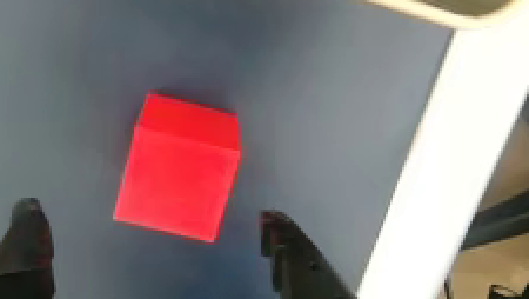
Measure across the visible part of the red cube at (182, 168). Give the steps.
Real span ≈ 3.2 cm
Edges: (129, 155), (234, 181)
Span in the image = √((234 − 129)² + (181 − 155)²) = 108 px
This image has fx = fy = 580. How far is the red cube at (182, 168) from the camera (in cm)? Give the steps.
Depth = focal length × real span ÷ span in the image = 580 × 3.2 ÷ 108 = 17.2 cm
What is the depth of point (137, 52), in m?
0.199
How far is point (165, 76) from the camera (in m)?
0.201
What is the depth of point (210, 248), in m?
0.218
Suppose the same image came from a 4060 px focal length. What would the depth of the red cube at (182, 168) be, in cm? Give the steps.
Depth = focal length × real span ÷ span in the image = 4060 × 3.2 ÷ 108 = 120.3 cm
